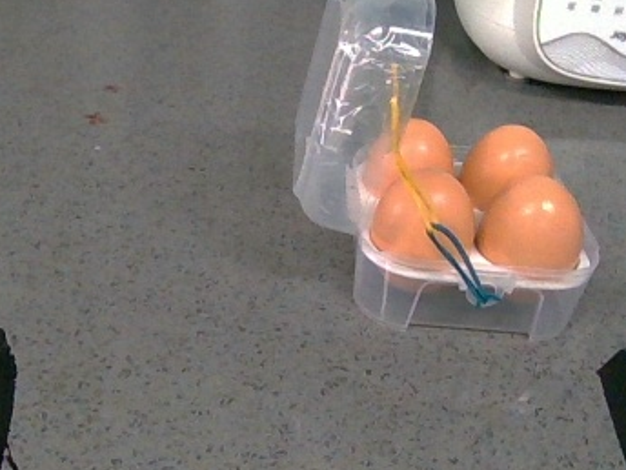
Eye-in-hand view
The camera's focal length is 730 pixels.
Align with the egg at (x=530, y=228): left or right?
Right, no doubt.
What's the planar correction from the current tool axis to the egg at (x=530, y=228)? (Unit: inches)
Go 4.2 in right and 3.3 in down.
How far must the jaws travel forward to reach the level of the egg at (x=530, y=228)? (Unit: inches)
Roughly 6.7 in ahead of the tips.
